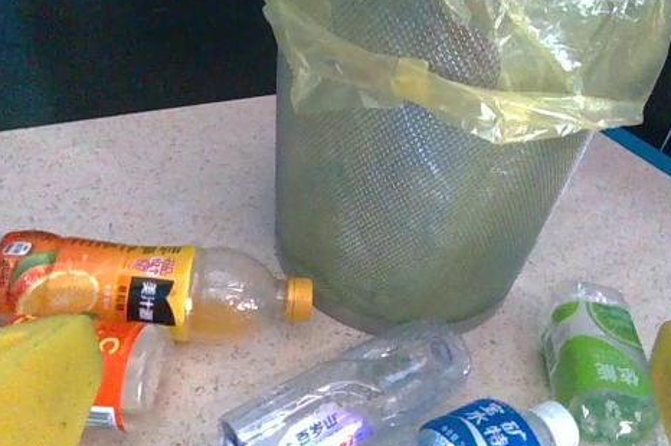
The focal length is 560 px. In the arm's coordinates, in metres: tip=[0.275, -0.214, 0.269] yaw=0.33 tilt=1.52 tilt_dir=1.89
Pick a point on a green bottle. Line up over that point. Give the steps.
Green bottle: pixel (596, 366)
Going straight down, the gripper lands: below the picture
Offset right in the picture ≈ 0.178 m
Offset up in the picture ≈ 0.175 m
Picture right, in the arm's axes = (cos(yaw), sin(yaw)) = (cos(0.33), sin(0.33)) = (0.946, 0.324)
Picture up, in the arm's axes = (-sin(yaw), cos(yaw)) = (-0.324, 0.946)
Move = offset right × picture right + offset up × picture up = 0.178 × (0.946, 0.324) + 0.175 × (-0.324, 0.946) = (0.112, 0.223) m
Goal = tip + move = (0.275, -0.214) + (0.112, 0.223) = (0.387, 0.009) m
Distance to move = √(0.112² + 0.223²) = 0.250 m
Already lined up (within 0.02 m)? 0.250 ≥ 0.02, so no
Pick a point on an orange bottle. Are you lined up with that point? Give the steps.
Orange bottle: pixel (151, 294)
Going straight down, the gripper lands: below the picture
Offset right in the picture ≈ -0.107 m
Offset up in the picture ≈ 0.191 m
Picture right, in the arm's axes = (cos(yaw), sin(yaw)) = (cos(0.33), sin(0.33)) = (0.946, 0.324)
Picture up, in the arm's axes = (-sin(yaw), cos(yaw)) = (-0.324, 0.946)
Move = offset right × picture right + offset up × picture up = -0.107 × (0.946, 0.324) + 0.191 × (-0.324, 0.946) = (-0.163, 0.146) m
Goal = tip + move = (0.275, -0.214) + (-0.163, 0.146) = (0.112, -0.068) m
Distance to move = √((-0.163)² + 0.146²) = 0.219 m
Lined up (within 0.02 m)? 0.219 ≥ 0.02, so no
